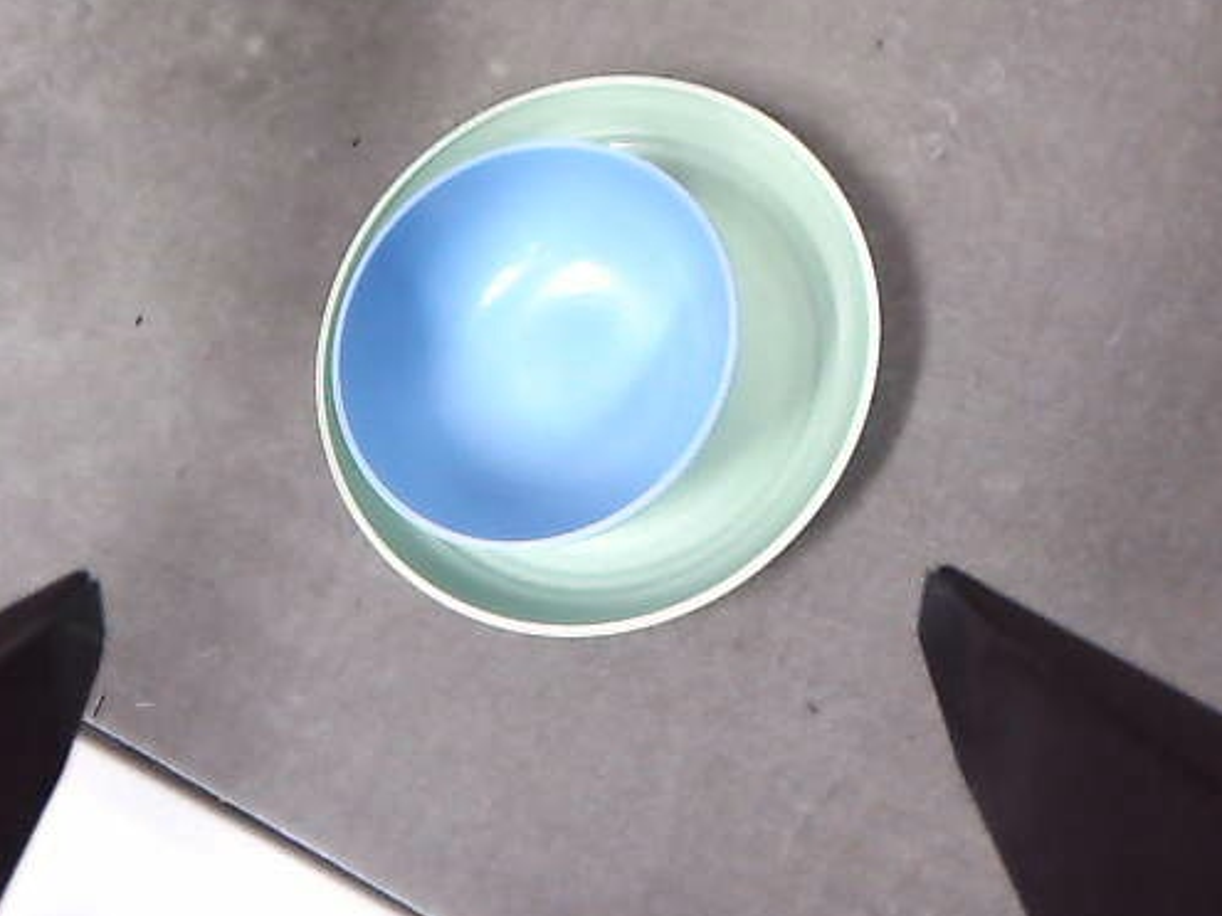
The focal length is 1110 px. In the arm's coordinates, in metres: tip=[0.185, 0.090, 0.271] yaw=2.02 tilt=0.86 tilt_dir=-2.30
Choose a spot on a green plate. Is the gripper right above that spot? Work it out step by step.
Green plate: pixel (798, 329)
Where the gripper would land: (837, 741)
Gap right in the picture: about 0.001 m
Gap up in the picture: about 0.132 m
Picture right, in the arm's axes = (cos(yaw), sin(yaw)) = (cos(2.02), sin(2.02)) = (-0.434, 0.901)
Picture up, in the arm's axes = (-sin(yaw), cos(yaw)) = (-0.901, -0.434)
Move = gap right * picture right + gap up * picture up = 0.001 * (-0.434, 0.901) + 0.132 * (-0.901, -0.434) = (-0.119, -0.056) m
New position = tip + move = (0.185, 0.090) + (-0.119, -0.056) = (0.066, 0.034) m
Distance to move = sqrt((-0.119)^2 + (-0.056)^2) = 0.132 m
Lined up (within 0.02 m)? 0.132 >= 0.02, so no
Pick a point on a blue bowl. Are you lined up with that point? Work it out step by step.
Blue bowl: pixel (532, 341)
Where the gripper would land: (837, 741)
Gap right in the picture: about -0.095 m
Gap up in the picture: about 0.139 m
Picture right, in the arm's axes = (cos(yaw), sin(yaw)) = (cos(2.02), sin(2.02)) = (-0.434, 0.901)
Picture up, in the arm's axes = (-sin(yaw), cos(yaw)) = (-0.901, -0.434)
Move = gap right * picture right + gap up * picture up = -0.095 * (-0.434, 0.901) + 0.139 * (-0.901, -0.434) = (-0.084, -0.146) m
New position = tip + move = (0.185, 0.090) + (-0.084, -0.146) = (0.101, -0.056) m
Distance to move = sqrt((-0.084)^2 + (-0.146)^2) = 0.168 m
Lined up (within 0.02 m)? 0.168 >= 0.02, so no
